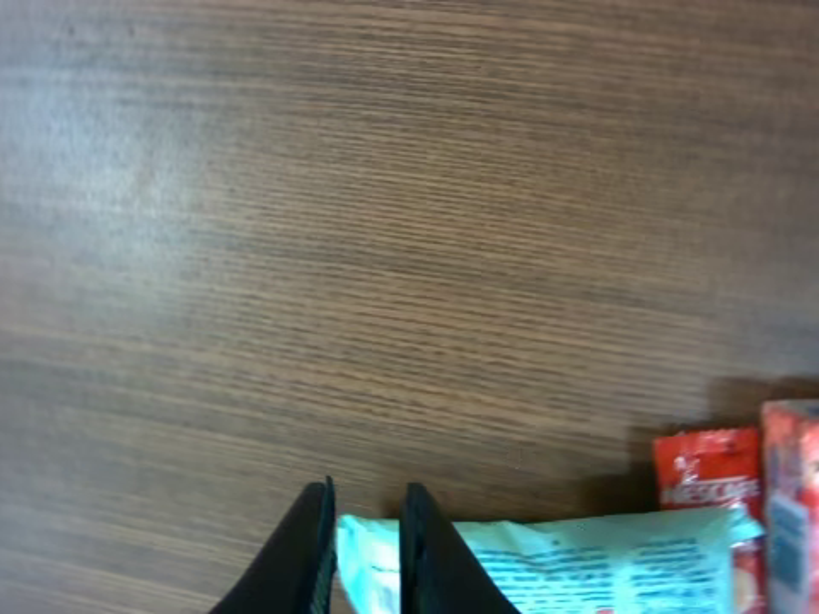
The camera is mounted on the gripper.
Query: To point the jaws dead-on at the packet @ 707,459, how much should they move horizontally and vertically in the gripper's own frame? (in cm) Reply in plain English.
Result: In the tool frame, pointing the fingers straight at the packet @ 707,459 calls for a shift of 11.0 cm right and 4.8 cm down.
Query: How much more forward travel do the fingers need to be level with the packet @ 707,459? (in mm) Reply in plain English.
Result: The packet @ 707,459 lies ahead of the gripper tips, along the gripper axis, by 70 mm.
